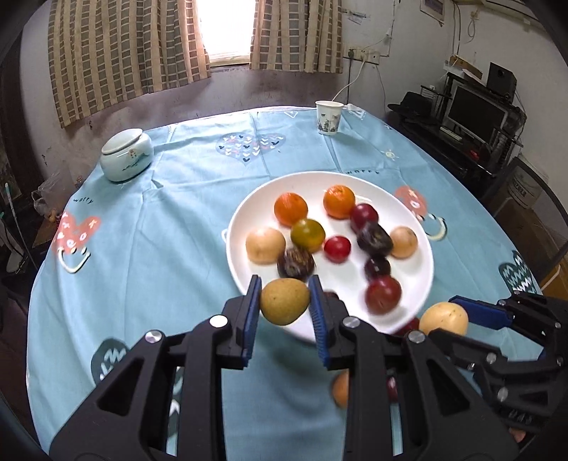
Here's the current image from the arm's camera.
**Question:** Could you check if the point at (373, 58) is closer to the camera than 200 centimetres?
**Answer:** yep

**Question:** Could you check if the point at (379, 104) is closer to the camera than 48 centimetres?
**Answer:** nope

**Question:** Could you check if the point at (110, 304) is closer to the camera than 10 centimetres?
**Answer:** nope

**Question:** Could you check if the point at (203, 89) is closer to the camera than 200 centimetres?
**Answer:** yep

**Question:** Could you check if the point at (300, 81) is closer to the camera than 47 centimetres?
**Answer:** nope

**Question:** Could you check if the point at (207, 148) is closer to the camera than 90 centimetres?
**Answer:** yep

